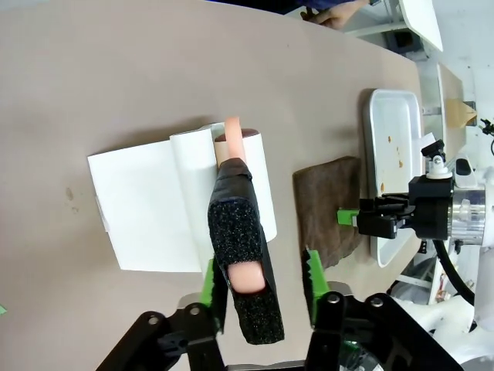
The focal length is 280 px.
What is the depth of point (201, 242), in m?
0.18
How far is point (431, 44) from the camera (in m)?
0.89
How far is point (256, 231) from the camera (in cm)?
11.7
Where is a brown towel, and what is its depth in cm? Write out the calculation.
Location: (326, 187)
Edges: (326, 163), (327, 267)
Size in the image = √((327 - 326)² + (267 - 163)²) = 104 px
Physical size ≈ 16.1 cm
Depth = focal length · physical size / size in the image = 280 · 16.1 / 104 = 43.3 cm
